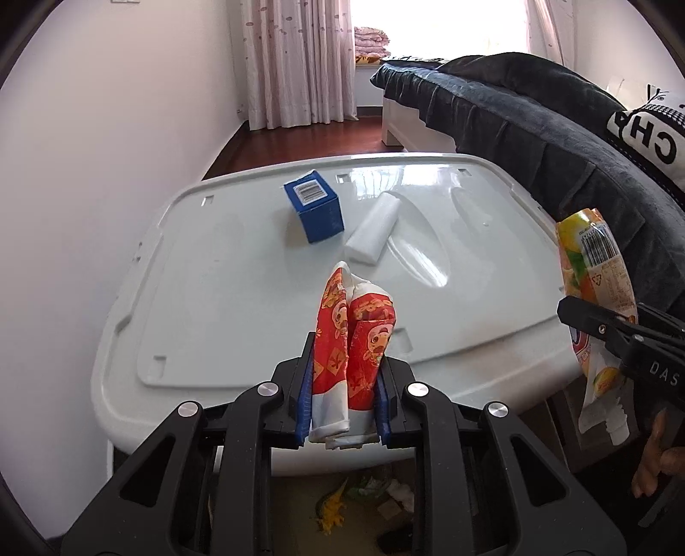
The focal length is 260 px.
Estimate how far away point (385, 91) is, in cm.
98.7
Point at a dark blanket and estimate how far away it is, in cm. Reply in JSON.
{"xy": [534, 119], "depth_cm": 32.8}
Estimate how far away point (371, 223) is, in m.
0.29
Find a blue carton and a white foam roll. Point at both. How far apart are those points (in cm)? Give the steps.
Blue carton: pixel (314, 205), depth ≈ 26.9 cm
White foam roll: pixel (372, 228), depth ≈ 28.4 cm
Offset in the image plane ≈ 6.6 cm
Depth offset = 28.4 - 26.9 = 1.5 cm
Distance = sqrt(offset in the image plane^2 + depth offset^2) = sqrt(6.6^2 + 1.5^2) = 6.8 cm
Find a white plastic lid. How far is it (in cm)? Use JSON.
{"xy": [214, 265], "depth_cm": 27.9}
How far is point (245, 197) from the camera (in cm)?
37.2
